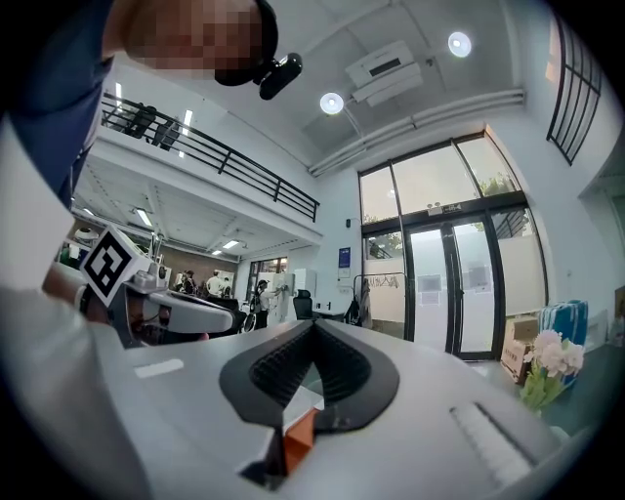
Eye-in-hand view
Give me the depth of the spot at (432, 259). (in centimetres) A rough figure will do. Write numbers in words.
Two hundred twelve centimetres
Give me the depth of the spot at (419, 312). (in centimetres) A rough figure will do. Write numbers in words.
Two hundred five centimetres
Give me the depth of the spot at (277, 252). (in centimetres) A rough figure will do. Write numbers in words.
Four hundred eighty-one centimetres
